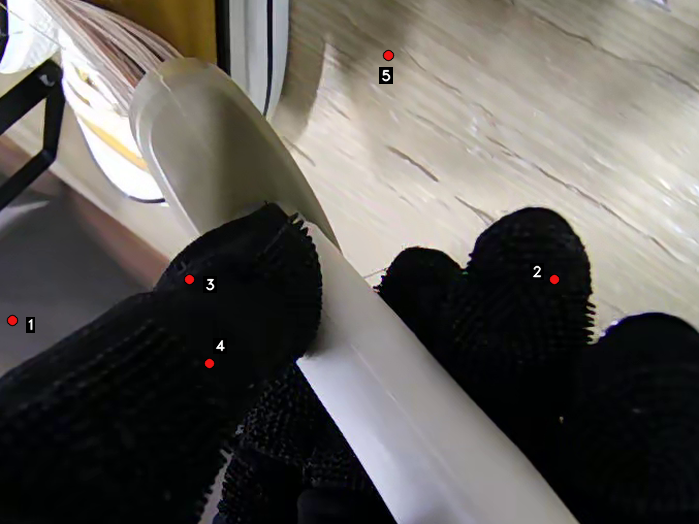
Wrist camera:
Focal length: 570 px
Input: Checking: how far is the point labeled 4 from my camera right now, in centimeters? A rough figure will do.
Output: Around 7 centimetres
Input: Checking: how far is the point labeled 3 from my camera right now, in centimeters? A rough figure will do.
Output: Around 8 centimetres
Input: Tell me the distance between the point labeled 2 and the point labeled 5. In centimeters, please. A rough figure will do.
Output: Around 10 centimetres
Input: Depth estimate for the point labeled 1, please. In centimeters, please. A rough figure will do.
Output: Around 46 centimetres
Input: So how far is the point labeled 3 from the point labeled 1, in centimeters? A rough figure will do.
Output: Around 46 centimetres
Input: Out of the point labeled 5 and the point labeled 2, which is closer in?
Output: The point labeled 2
